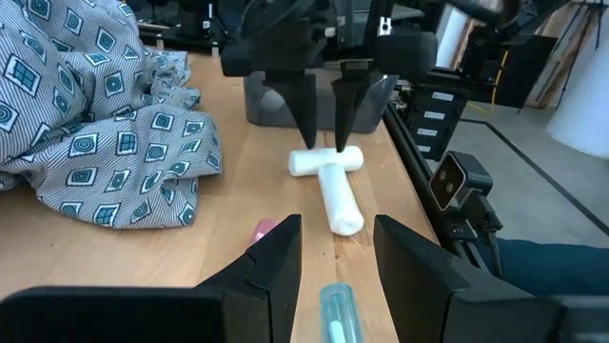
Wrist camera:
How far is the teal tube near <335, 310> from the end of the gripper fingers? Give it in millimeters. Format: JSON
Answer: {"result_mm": 89}
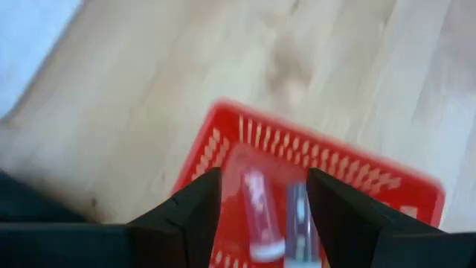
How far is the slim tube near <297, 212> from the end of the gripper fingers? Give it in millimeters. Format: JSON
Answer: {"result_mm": 100}
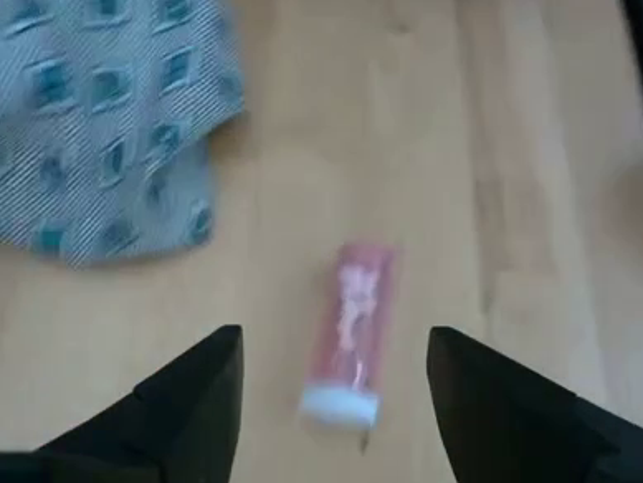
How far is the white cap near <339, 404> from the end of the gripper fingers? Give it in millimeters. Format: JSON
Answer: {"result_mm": 80}
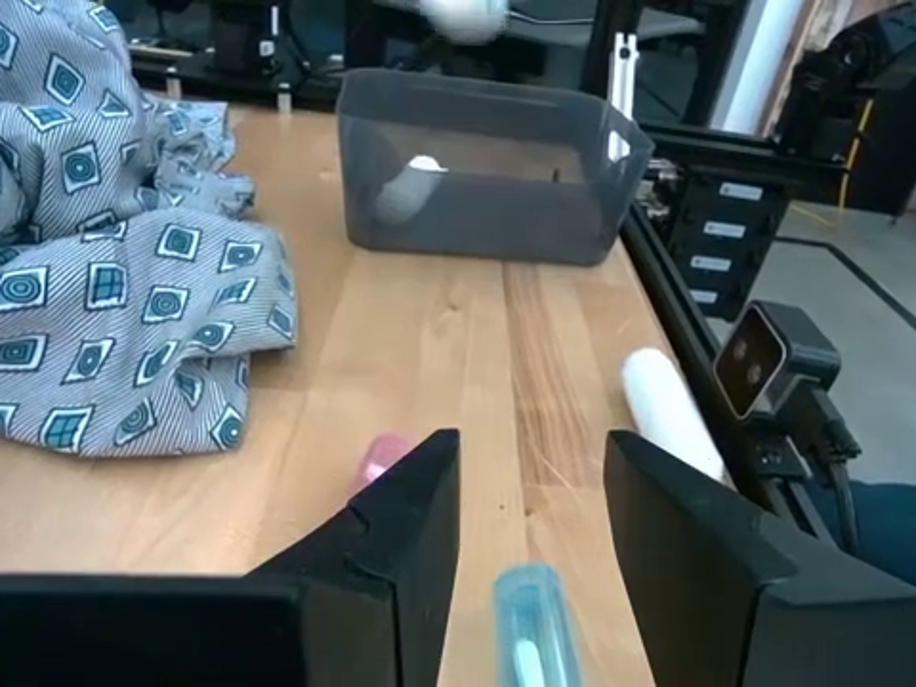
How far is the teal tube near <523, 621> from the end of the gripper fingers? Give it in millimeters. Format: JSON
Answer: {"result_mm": 90}
